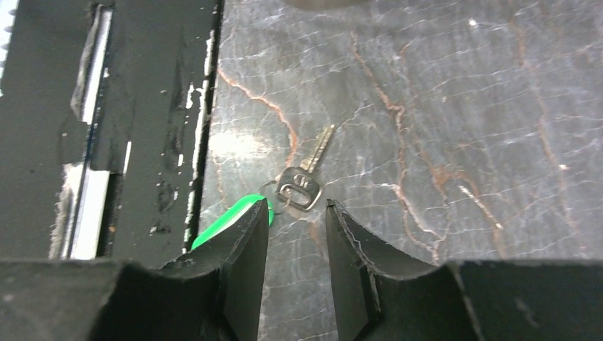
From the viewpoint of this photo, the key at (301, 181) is 17.4 cm away.
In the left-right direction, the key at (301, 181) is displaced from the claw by 0.3 cm right.
